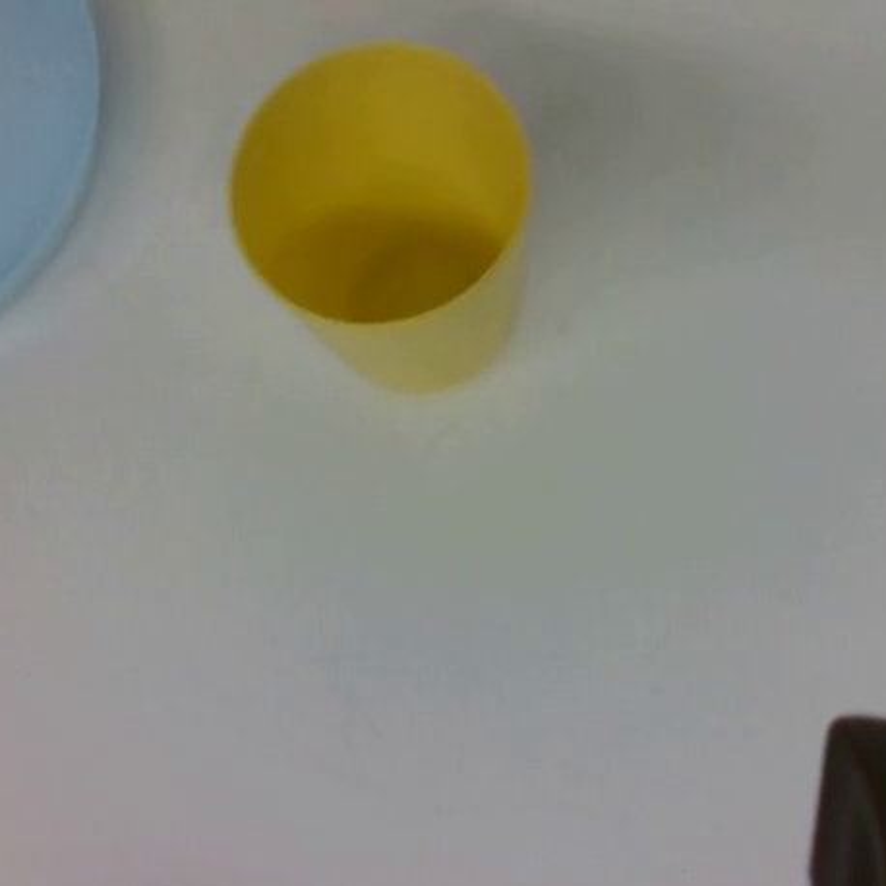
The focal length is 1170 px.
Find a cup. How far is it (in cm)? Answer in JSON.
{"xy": [380, 204], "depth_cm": 36.8}
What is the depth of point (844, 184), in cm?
37.9
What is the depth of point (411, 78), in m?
0.320
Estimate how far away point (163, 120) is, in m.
0.408
